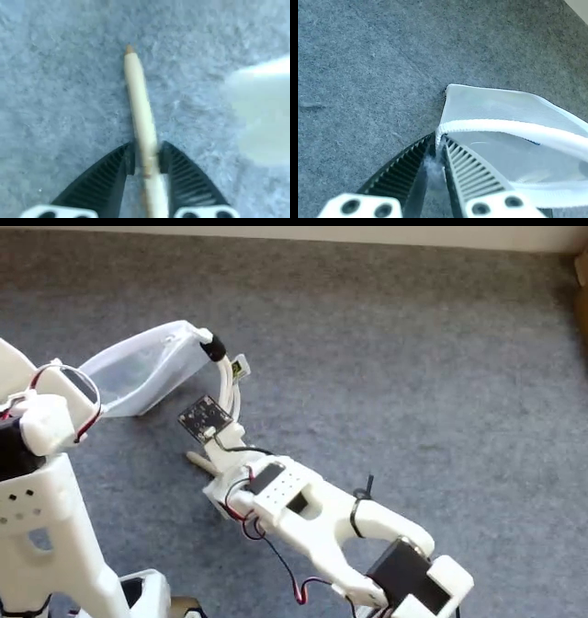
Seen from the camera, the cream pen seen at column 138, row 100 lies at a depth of 5 inches.
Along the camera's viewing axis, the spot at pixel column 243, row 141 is 5 inches out.
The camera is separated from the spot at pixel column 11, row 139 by 5 inches.
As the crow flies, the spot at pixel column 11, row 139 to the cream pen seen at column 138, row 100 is 3 inches.
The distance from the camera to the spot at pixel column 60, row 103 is 5 inches.
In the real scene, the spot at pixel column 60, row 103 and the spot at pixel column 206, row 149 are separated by 4 inches, point to point.
